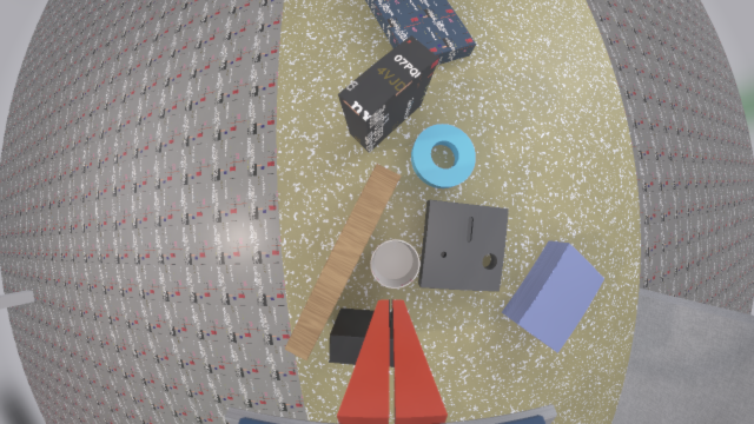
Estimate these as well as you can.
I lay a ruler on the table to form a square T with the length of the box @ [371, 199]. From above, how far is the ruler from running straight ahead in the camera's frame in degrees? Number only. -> 63
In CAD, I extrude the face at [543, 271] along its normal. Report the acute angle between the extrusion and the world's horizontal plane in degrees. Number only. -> 0
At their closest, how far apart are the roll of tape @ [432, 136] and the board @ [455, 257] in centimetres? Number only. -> 1.5
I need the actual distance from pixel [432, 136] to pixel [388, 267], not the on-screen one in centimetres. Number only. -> 15.5
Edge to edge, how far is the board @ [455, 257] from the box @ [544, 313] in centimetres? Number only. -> 3.0
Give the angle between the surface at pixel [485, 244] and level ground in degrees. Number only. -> 0
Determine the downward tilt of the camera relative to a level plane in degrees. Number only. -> 88
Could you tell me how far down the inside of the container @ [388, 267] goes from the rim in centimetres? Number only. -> 3.0
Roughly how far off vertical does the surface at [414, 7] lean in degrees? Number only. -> 90
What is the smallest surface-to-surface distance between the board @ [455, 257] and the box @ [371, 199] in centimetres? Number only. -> 4.0
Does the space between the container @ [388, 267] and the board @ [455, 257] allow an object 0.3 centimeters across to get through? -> yes
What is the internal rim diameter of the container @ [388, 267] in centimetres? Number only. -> 4.8
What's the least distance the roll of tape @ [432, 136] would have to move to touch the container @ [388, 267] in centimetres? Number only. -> 6.8
